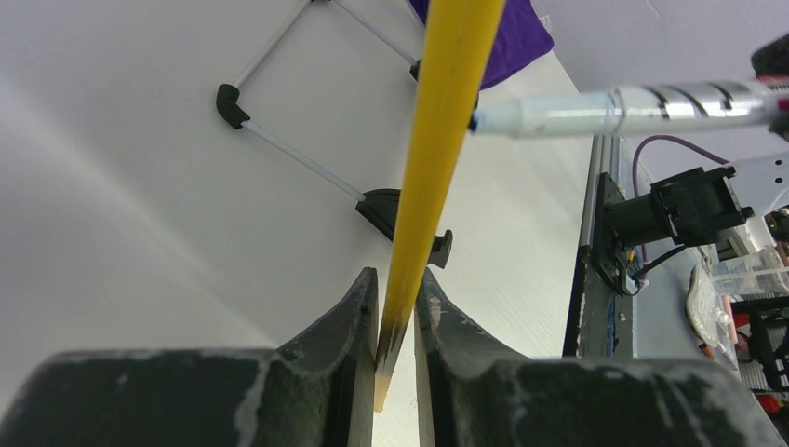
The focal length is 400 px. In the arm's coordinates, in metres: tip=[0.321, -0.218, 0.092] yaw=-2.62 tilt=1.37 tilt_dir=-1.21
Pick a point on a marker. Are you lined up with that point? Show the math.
Marker: at (590, 115)
Where the gripper would land if lowered straight down: (291, 316)
Offset right in the picture ≈ -0.019 m (as if seen from straight overhead; perspective puts the point's pixel right of the landing spot)
Offset up in the picture ≈ 0.007 m
Picture right, in the arm's axes = (cos(yaw), sin(yaw)) = (cos(-2.62), sin(-2.62)) = (-0.867, -0.498)
Picture up, in the arm's axes = (-sin(yaw), cos(yaw)) = (0.498, -0.867)
Move = offset right · picture right + offset up · picture up = -0.019 · (-0.867, -0.498) + 0.007 · (0.498, -0.867) = (0.020, 0.003) m
Goal = tip + move = (0.321, -0.218) + (0.020, 0.003) = (0.341, -0.215) m
Length of the move = √(0.020² + 0.003²) = 0.02022 m
Lined up (within 0.02 m)? 0.02022 ≥ 0.02, so no
